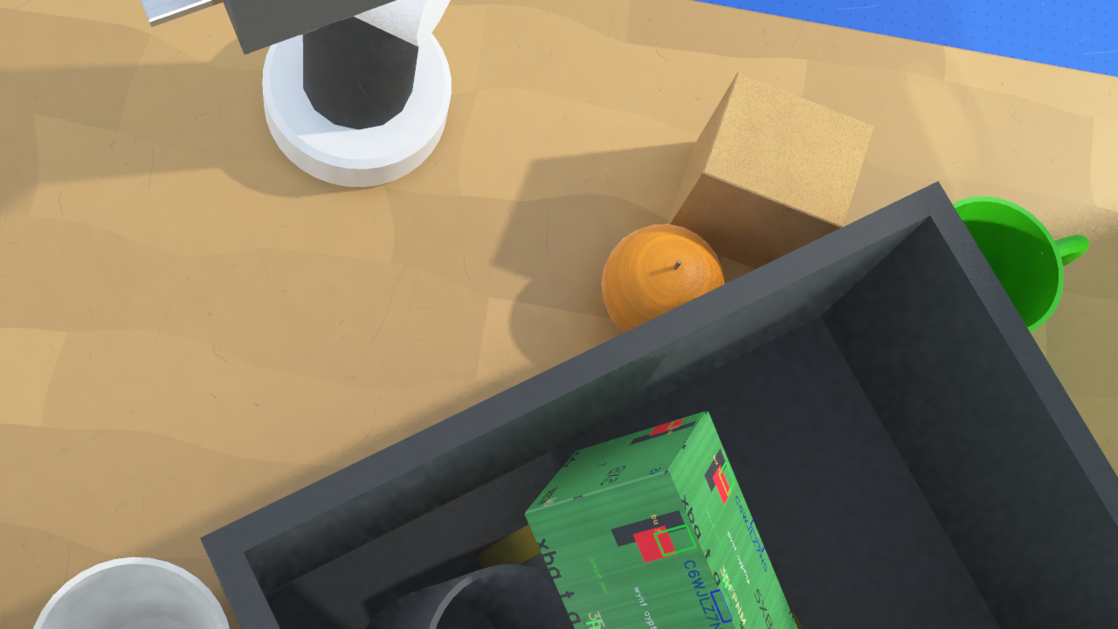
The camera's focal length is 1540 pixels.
Relative to the camera, the point at 689,167 sits at a depth of 35.1 in.
Relative to the camera, the box seen at 769,173 sits at a depth of 31.9 in.
Relative to the camera, the point at 221,169 sits at a depth of 34.0 in.
Relative to the camera, the point at 904,191 sits at a depth of 36.5 in.
Relative to the camera, the point at 231,616 sits at a depth of 31.3 in.
Relative to the camera, the point at 458,562 sits at a depth of 32.2 in.
